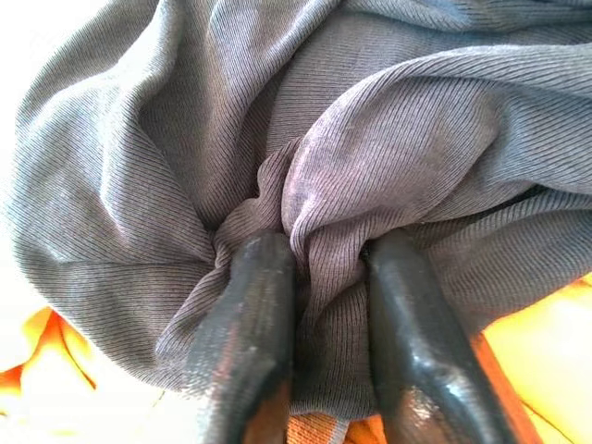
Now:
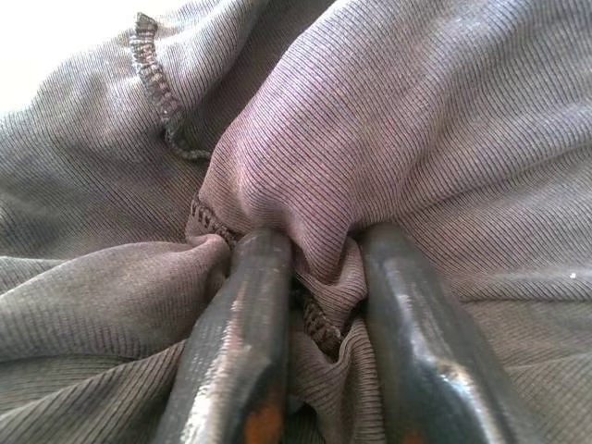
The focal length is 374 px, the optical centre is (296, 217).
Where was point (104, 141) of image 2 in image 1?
[230, 98]
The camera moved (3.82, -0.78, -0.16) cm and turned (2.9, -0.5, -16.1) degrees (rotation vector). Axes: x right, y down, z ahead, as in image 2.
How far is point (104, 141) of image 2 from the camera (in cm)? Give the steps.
In image 1: (230, 98)
Lens distortion: small
Without the rotation = (230, 98) rotated by (-2.9, 0.5, 16.1) degrees = (267, 106)
Disparity in x = 267 - 104 = 163 px
Pixels from centre = 267 - 296 = -29 px
Depth = (focal length * move right - pixels from centre * move ahead) / disparity = (374 * 3.82 - (-29) * (-0.16)) / 163 = (1428.68 - 4.64) / 163 = 1424.04 / 163 = 8.7 cm
